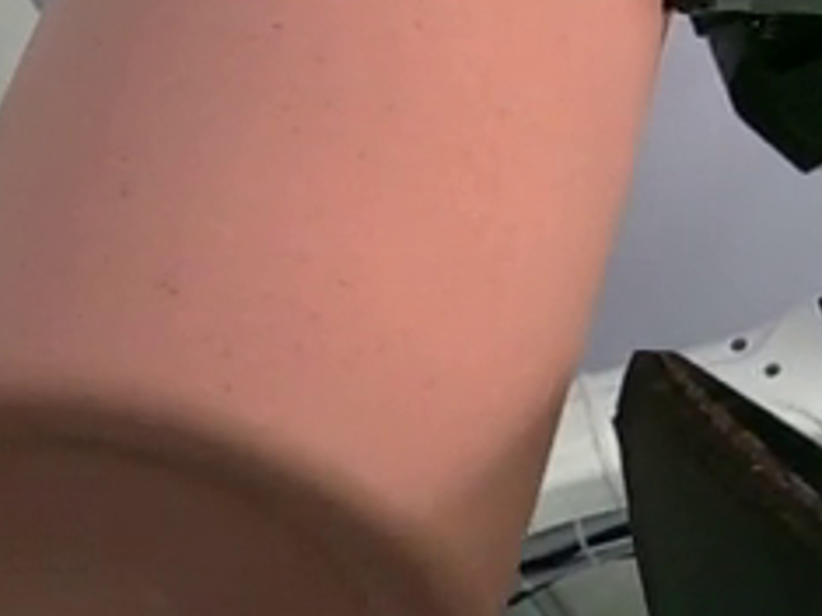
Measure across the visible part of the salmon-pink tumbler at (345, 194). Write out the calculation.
Real span ≈ 6.2 cm
Opposite edges: (30, 51), (590, 306)
Apparent span = √((590 - 30)² + (306 - 51)²) = 615 px
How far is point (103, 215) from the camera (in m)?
0.12
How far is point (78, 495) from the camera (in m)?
0.12
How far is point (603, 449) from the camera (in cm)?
56.5
